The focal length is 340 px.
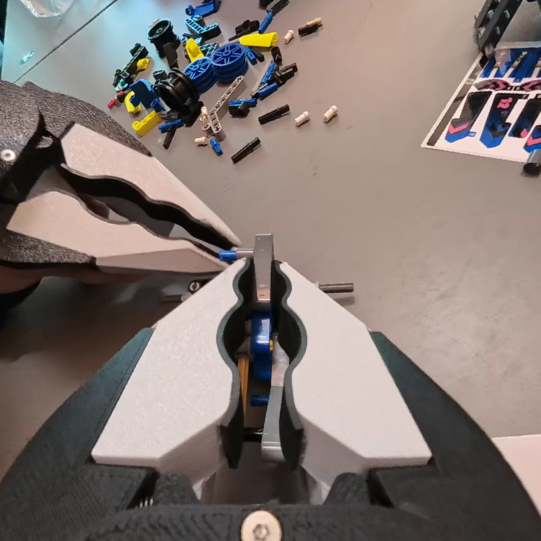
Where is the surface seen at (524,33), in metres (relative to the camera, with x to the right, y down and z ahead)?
(0.146, -0.136, 0.214)

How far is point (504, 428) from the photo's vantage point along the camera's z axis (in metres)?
0.12

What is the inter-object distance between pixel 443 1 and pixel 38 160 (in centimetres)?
28.2

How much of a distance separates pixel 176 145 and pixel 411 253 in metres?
0.22

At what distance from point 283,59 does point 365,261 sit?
0.703 feet

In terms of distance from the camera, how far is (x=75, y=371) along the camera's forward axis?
211mm

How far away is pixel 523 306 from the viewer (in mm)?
139

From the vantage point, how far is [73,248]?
15.4 centimetres

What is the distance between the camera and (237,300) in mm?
105

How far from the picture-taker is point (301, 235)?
0.20 m

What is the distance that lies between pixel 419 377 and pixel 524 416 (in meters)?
0.07

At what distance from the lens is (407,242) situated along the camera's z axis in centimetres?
17.3

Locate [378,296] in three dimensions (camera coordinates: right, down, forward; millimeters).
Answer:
(51, 13, 164)

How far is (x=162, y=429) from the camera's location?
6.6 centimetres

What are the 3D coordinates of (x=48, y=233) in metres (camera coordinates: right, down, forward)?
(-0.101, -0.016, 0.154)

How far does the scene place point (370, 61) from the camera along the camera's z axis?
10.08 inches
